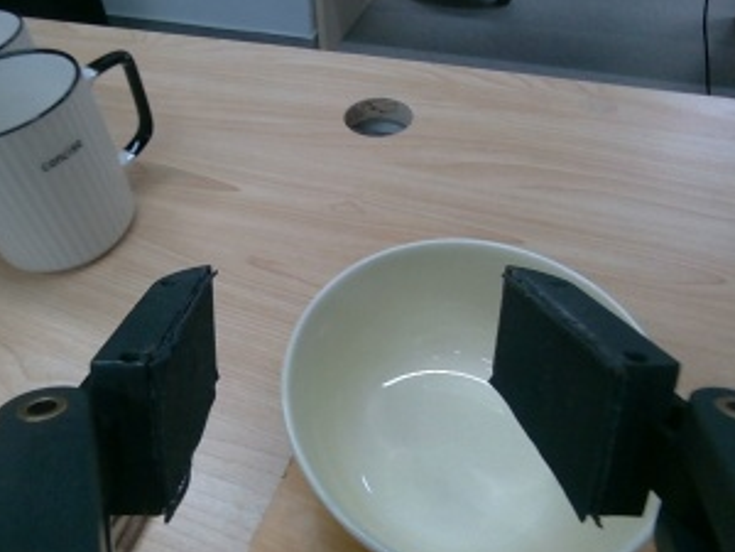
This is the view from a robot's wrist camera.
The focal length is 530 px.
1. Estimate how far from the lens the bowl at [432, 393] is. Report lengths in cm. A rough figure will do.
About 24 cm from the camera.
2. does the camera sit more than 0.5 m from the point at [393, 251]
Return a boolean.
False
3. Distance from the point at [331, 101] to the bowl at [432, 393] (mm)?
The distance is about 252 mm.
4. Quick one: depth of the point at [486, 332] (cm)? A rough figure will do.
Around 23 cm.
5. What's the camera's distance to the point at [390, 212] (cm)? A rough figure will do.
It's roughly 32 cm from the lens.
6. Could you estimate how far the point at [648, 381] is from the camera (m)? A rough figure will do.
It's roughly 0.07 m from the lens.
